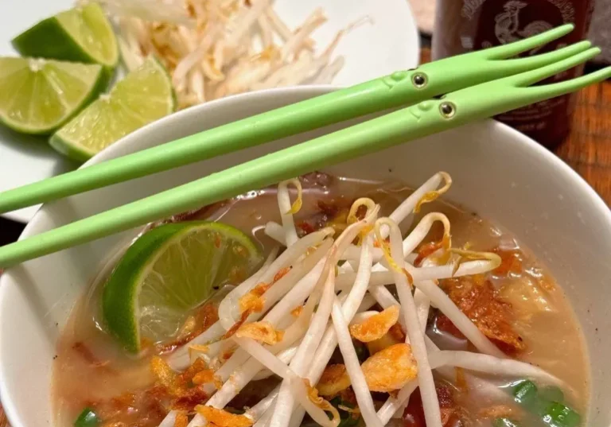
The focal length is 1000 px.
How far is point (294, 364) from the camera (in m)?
0.257
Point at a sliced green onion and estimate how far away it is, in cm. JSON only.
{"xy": [561, 416], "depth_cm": 26.8}
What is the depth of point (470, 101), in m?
0.271
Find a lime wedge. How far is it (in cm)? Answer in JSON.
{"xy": [172, 278], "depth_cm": 29.1}
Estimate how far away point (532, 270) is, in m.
0.299
